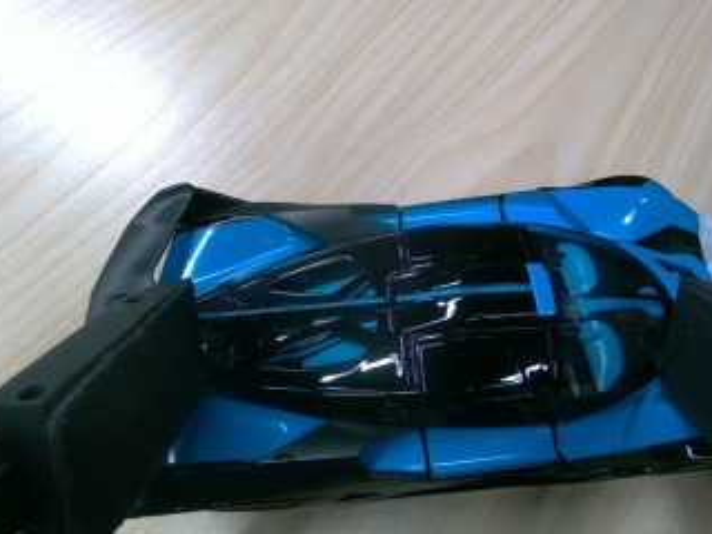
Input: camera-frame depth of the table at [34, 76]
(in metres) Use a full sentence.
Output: In this image, the depth of the table at [34, 76] is roughly 0.189 meters.
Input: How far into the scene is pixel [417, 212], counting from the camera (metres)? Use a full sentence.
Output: From the look of it, pixel [417, 212] is 0.100 meters from the camera.
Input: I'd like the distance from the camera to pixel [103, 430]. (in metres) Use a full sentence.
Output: The distance from the camera to pixel [103, 430] comes out to 0.063 meters.
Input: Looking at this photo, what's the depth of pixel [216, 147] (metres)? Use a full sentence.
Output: The distance from the camera to pixel [216, 147] comes out to 0.165 meters.
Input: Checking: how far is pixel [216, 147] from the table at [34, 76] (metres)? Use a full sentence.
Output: The direct distance between pixel [216, 147] and the table at [34, 76] works out to 0.085 meters.
